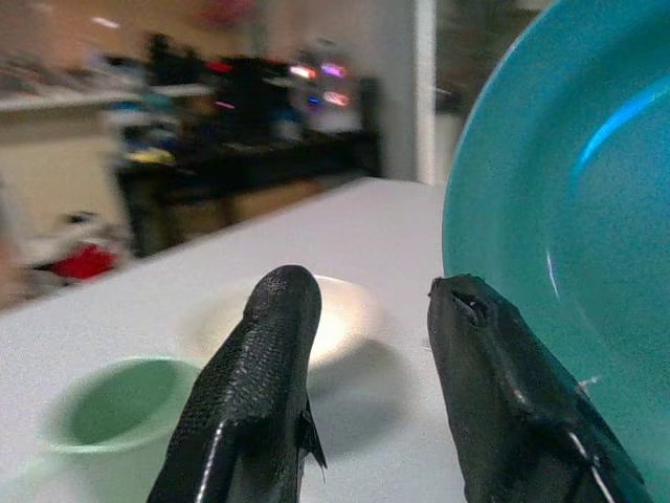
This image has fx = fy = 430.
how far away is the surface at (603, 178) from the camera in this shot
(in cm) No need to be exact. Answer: 15 cm.
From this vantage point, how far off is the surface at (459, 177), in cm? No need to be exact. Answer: 16 cm from the camera.
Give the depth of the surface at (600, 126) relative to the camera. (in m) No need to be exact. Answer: The depth is 0.15 m.
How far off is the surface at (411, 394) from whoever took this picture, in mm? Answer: Looks like 325 mm.
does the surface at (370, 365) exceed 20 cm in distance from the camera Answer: yes
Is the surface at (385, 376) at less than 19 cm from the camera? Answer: no
